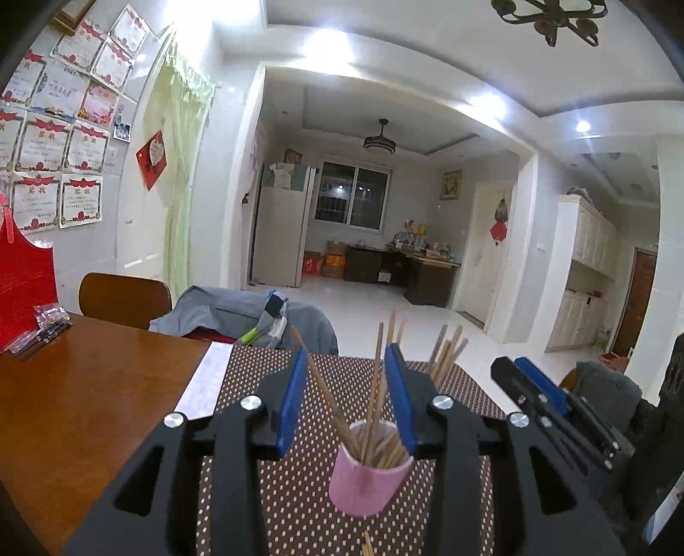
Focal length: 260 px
Q1. Do you have the dark polka-dot placemat in sight? Format: JSON
A1. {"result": true}

Q2. Can you see the pink cup? Format: JSON
A2. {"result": true}

Q3. How much distance separates the camera from the grey jacket at 240,312 in centimetres? Format: JSON
A3. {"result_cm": 67.7}

